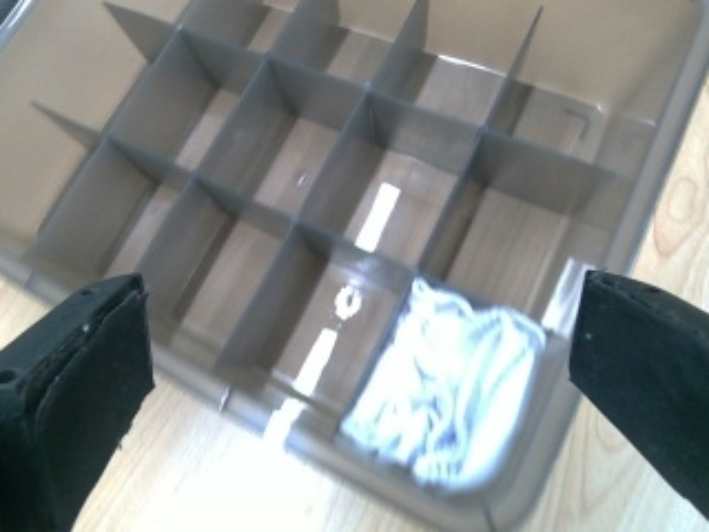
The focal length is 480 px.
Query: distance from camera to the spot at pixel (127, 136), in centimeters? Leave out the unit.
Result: 25.8
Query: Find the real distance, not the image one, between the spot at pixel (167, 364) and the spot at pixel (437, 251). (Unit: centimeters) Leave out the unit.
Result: 14.8
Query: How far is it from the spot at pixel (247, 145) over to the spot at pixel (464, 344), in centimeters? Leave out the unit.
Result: 16.0
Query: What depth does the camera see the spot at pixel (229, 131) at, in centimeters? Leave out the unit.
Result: 24.5
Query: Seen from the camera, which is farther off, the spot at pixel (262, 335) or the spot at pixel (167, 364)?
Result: spot at pixel (262, 335)
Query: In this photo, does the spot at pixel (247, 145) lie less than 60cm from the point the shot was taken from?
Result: Yes
